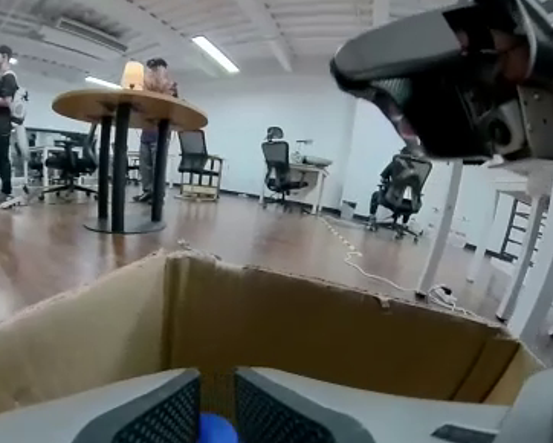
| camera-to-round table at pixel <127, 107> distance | 0.97 m. |
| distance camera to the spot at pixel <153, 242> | 1.06 m. |
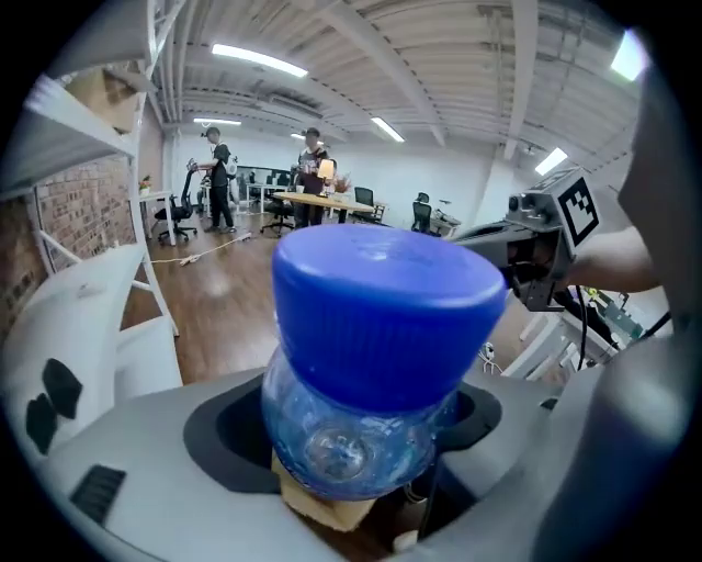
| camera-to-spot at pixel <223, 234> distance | 2.24 m. |
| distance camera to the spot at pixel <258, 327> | 0.96 m. |
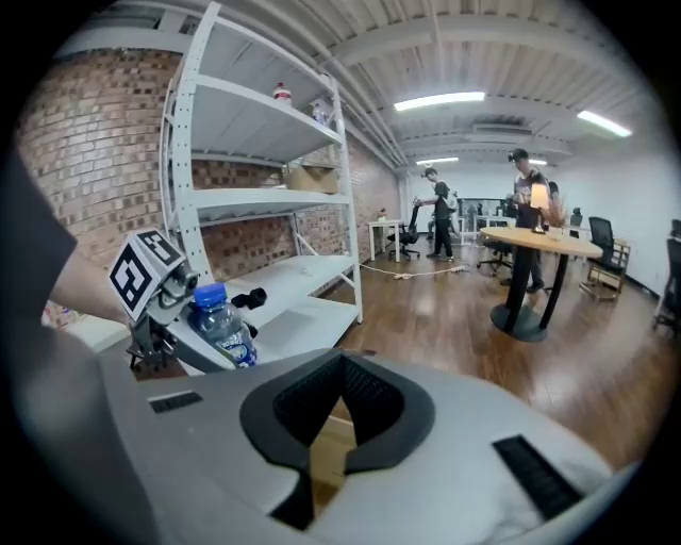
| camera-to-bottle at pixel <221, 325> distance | 0.16 m. |
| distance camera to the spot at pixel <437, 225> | 2.67 m. |
